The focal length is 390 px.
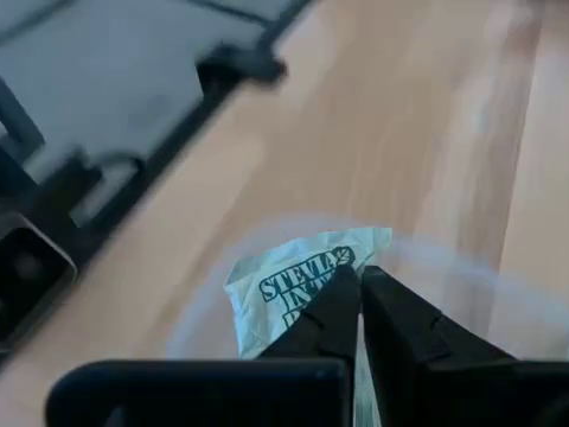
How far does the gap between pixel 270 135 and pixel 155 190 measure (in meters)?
0.073

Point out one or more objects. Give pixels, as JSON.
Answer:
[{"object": "Stevia sachet", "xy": [293, 282]}]

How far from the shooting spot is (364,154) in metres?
0.224

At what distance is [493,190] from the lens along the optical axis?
0.208m

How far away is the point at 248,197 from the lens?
0.685 ft

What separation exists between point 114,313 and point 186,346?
1.44 inches

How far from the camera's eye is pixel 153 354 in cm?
16.5

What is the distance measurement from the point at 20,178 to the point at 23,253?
3.2 centimetres

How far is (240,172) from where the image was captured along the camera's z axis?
0.218 m

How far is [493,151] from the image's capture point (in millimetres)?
225

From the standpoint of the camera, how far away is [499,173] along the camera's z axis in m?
0.215

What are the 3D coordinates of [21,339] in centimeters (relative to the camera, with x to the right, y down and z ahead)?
(-10.8, 5.2, 16.8)

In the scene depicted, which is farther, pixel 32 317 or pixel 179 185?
pixel 179 185

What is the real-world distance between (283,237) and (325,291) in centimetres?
10.8

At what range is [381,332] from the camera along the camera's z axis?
8.0cm

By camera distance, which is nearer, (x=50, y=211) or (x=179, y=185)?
(x=50, y=211)

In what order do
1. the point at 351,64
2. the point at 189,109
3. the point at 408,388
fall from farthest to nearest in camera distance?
the point at 351,64 → the point at 189,109 → the point at 408,388

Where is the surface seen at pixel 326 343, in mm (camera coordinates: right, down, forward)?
(7, 21, 62)
